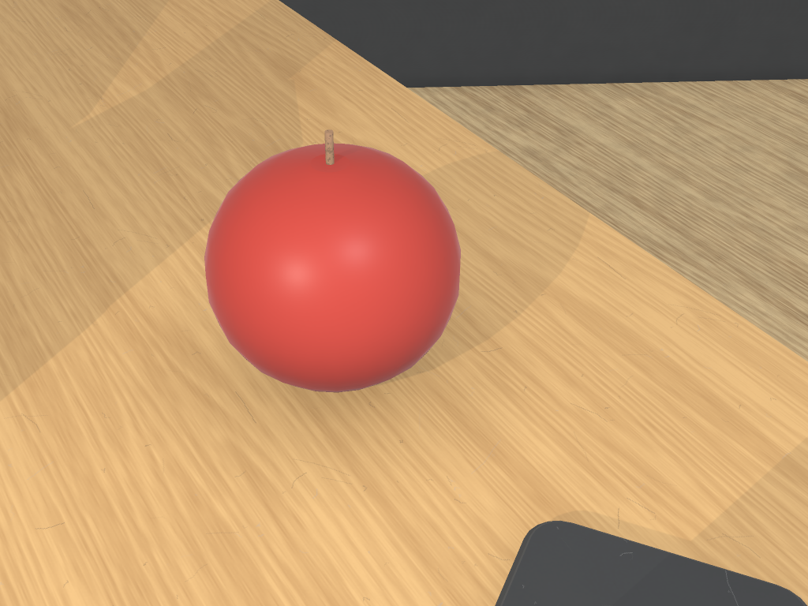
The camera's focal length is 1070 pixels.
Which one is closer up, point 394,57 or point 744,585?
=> Point 744,585.
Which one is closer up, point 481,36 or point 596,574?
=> Point 596,574.
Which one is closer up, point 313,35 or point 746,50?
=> Point 313,35.
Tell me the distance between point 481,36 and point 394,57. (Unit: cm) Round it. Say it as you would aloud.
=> Twenty-two centimetres.
